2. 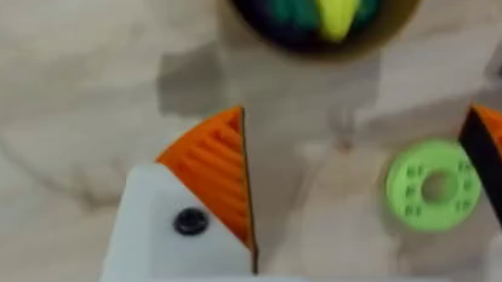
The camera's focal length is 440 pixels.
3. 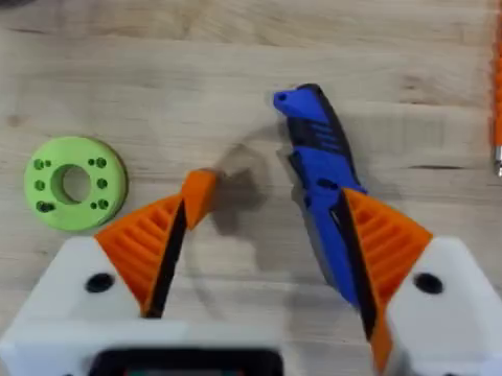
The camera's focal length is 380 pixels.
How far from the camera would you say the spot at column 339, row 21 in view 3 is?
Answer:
Its depth is about 35.7 cm.
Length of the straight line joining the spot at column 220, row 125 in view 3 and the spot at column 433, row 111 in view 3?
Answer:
20.3 cm or so.
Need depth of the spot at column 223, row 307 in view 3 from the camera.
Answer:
Maybe 37.8 cm.
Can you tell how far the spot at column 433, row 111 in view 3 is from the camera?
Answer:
Roughly 36.1 cm from the viewpoint.
